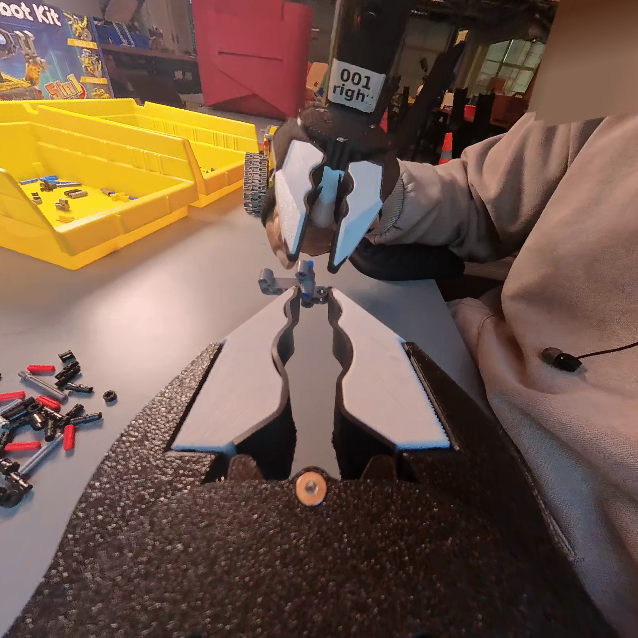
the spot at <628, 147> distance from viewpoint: 18.9 centimeters
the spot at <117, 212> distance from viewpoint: 29.4 centimeters
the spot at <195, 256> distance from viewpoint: 34.3 centimeters
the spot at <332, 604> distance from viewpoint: 3.9 centimeters
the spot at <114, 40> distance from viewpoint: 228.4 centimeters
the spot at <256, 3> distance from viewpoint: 72.0 centimeters
